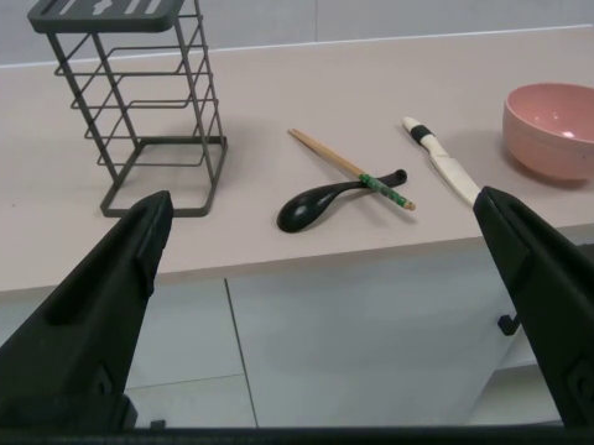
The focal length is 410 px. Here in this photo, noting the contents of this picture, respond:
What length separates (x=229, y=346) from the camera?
1.612 feet

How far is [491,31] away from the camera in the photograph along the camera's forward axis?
2.933ft

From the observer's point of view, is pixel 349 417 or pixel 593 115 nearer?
pixel 593 115

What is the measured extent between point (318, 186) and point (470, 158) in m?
0.202

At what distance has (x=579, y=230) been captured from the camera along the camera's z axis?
41.5cm

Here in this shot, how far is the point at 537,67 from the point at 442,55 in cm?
17.3

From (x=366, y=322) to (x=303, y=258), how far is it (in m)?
0.159

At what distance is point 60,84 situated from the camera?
718 mm

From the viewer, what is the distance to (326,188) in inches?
16.61

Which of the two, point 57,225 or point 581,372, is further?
point 57,225

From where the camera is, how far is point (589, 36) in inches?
34.43

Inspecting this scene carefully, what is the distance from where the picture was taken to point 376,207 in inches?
17.36

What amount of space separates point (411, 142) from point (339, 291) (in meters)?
0.235

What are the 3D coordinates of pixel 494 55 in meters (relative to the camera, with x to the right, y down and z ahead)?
(0.391, -0.332, 0.797)

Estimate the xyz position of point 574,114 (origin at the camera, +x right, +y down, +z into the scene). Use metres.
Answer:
(0.351, -0.137, 0.506)

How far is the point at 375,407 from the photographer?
0.681 m

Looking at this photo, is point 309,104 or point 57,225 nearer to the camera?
point 57,225

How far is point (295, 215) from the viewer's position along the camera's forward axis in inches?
16.07

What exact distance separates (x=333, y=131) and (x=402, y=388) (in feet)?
1.377

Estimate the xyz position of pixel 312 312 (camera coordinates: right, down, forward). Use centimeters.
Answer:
(1.8, 10.3, 46.3)

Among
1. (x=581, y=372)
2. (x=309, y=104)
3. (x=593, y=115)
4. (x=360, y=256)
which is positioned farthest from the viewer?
(x=309, y=104)

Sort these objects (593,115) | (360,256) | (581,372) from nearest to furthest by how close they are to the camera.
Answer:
(581,372), (360,256), (593,115)

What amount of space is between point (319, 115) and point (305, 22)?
329 mm
